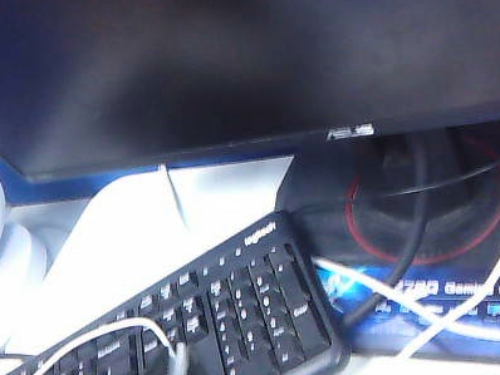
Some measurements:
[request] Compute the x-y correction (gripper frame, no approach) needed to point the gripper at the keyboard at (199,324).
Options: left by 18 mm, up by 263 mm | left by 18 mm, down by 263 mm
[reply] left by 18 mm, down by 263 mm
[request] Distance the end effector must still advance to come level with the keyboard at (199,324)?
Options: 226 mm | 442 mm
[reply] 226 mm
